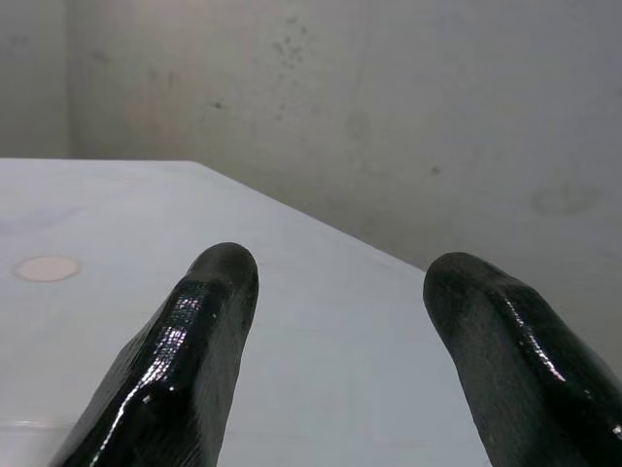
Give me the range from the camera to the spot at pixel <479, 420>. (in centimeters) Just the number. 7.8
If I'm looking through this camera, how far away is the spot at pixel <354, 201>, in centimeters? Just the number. 78.5
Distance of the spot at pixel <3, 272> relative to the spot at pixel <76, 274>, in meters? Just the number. 0.056
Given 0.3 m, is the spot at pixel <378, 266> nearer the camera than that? No
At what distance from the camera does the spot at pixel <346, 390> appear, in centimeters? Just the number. 29.2
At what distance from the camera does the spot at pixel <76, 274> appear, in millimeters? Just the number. 367
